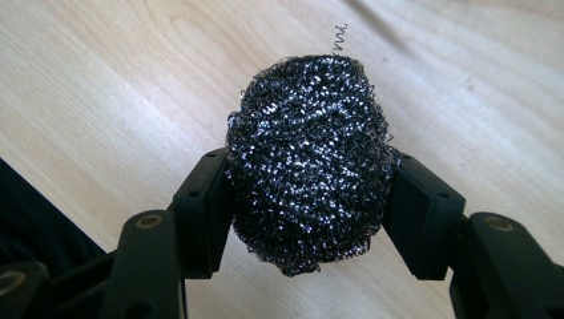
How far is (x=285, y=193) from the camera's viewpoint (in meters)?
0.07

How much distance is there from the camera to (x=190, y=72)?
6.54 inches

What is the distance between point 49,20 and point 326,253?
0.21 metres

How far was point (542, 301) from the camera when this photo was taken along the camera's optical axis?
47 mm

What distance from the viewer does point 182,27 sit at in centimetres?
16.5

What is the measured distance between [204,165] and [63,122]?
144 millimetres

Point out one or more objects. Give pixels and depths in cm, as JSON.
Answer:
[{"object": "steel wool scouring ball", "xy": [309, 160], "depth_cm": 7.0}]

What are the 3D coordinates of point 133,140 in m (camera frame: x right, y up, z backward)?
(-0.089, 0.011, -0.173)

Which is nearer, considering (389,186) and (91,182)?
(389,186)

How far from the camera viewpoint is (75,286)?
6.1cm

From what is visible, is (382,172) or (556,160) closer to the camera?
(382,172)

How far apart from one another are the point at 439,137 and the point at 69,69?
21.9cm

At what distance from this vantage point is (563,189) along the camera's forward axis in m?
0.15

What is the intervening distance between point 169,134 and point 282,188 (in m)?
0.12

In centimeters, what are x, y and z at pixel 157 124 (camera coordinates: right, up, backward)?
(-7.3, 2.1, -17.1)

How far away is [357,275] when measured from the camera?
0.17m

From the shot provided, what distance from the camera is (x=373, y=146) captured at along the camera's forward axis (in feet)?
0.24
